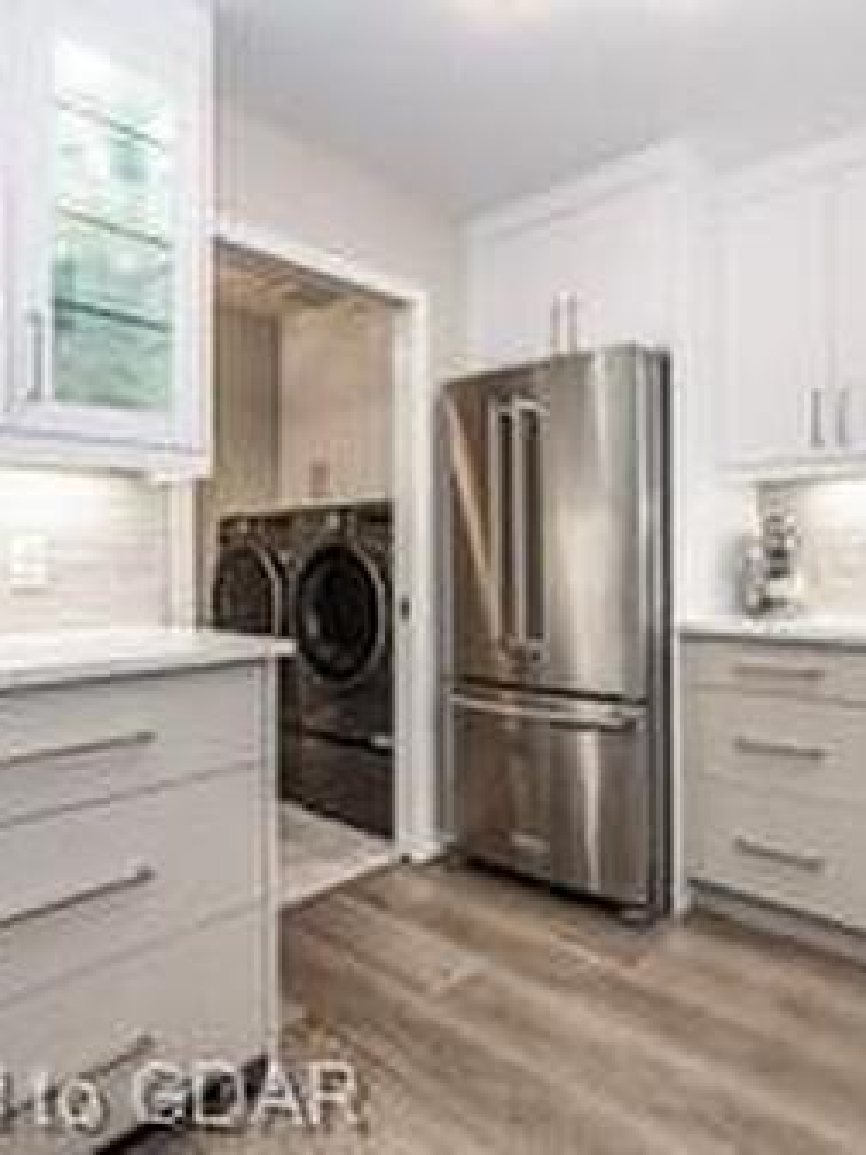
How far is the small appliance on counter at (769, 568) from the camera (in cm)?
325.6
